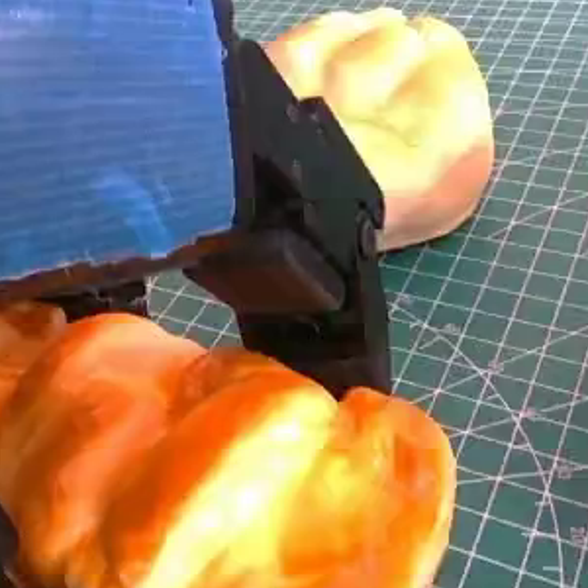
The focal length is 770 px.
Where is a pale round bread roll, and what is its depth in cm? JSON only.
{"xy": [389, 95], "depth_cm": 19.4}
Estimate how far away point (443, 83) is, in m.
0.20
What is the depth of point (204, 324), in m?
0.21
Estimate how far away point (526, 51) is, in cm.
28.1
